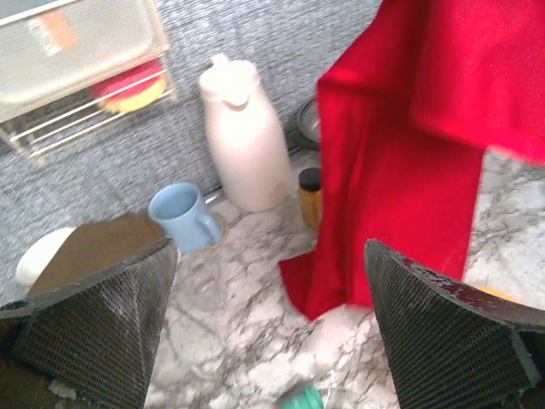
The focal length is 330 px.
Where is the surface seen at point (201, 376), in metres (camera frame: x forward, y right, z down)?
(0.443, -0.095, 0.228)

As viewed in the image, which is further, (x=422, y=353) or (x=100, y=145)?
(x=100, y=145)

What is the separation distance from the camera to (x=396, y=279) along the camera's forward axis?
0.369 feet

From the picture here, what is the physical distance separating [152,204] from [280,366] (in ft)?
1.084

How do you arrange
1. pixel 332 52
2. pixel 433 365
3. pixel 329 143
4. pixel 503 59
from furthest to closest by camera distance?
pixel 332 52, pixel 329 143, pixel 503 59, pixel 433 365

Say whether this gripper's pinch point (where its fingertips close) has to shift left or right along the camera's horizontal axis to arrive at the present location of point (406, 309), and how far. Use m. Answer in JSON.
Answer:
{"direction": "right", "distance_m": 0.048}

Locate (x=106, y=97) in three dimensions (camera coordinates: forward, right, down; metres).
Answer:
(0.410, -0.206, -0.134)

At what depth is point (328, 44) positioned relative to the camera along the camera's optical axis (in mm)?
692

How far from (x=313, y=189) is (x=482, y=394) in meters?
0.448

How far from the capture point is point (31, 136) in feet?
1.491

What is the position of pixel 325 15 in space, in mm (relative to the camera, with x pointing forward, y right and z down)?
(650, 105, -373)

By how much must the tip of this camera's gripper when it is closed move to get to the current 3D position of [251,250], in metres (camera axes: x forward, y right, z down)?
(0.424, -0.029, 0.059)

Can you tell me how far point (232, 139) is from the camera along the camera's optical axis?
52.0 centimetres

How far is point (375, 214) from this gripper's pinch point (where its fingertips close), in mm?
140

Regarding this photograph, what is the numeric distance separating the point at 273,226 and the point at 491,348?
0.541 meters

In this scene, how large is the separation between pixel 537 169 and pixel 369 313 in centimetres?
41.4

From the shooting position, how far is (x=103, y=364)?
3.43 inches

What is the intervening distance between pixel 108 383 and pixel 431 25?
0.202m

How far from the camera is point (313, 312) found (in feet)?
1.428

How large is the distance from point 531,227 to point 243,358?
0.475 metres

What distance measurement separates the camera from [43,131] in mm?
487

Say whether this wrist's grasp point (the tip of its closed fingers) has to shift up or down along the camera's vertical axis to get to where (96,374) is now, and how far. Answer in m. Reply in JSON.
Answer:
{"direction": "down", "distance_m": 0.025}

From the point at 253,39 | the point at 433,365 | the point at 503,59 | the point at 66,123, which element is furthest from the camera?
the point at 253,39

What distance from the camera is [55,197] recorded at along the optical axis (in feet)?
1.860

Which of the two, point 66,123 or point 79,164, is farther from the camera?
point 79,164

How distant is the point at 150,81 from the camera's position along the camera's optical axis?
423mm

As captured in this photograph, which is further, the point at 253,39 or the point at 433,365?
the point at 253,39
